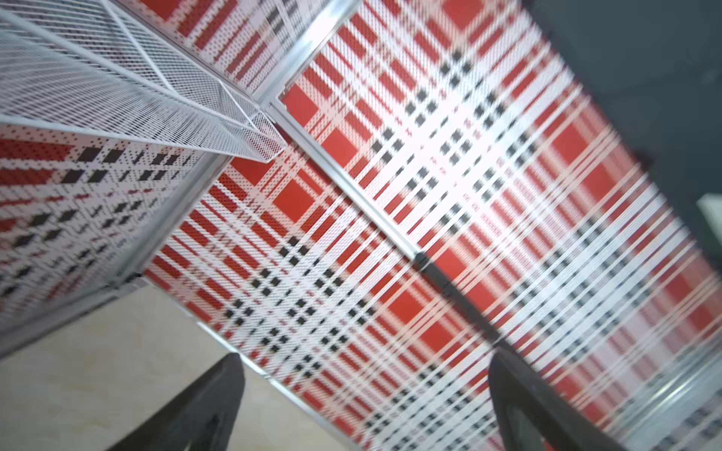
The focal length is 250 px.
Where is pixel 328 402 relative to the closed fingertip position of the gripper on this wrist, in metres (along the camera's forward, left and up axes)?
(0.593, 0.098, -0.407)

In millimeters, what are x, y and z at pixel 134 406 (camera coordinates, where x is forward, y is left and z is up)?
(382, 348, -260)

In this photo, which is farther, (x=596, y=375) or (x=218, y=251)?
(x=596, y=375)

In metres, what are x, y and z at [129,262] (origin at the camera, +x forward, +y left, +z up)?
(0.521, 0.485, -0.076)

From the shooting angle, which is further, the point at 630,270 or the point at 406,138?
the point at 630,270

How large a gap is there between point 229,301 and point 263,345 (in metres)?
0.135

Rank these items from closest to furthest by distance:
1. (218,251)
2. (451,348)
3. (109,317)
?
(109,317)
(218,251)
(451,348)

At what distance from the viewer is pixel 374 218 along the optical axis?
0.569m

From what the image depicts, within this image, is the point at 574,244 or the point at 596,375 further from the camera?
the point at 596,375

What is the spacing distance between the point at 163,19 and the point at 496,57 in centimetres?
56.3

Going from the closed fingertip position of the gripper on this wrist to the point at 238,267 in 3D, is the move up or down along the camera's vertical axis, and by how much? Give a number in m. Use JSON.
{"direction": "down", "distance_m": 0.047}

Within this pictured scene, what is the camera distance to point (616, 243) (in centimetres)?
61.3

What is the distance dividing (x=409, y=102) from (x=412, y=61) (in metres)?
0.073

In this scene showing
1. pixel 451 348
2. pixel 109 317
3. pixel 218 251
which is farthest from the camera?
pixel 451 348

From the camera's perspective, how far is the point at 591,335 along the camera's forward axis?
25.97 inches

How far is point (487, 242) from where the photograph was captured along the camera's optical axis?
0.603 metres

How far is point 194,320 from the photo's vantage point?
57.1cm

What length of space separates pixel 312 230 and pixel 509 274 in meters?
0.486

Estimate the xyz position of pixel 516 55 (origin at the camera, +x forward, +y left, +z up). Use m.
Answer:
(0.524, -0.316, 0.324)

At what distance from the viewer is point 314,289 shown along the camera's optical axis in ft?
2.019

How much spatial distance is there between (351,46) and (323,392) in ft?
2.569

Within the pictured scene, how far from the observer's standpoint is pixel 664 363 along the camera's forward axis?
2.243 feet

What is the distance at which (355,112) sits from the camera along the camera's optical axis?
0.533 meters

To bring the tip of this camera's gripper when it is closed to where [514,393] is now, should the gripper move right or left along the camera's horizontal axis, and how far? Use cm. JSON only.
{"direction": "right", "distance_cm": 4.7}

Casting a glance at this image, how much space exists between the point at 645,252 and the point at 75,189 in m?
1.093

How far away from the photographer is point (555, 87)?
1.769ft

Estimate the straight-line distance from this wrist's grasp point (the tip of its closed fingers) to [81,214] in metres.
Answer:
0.463
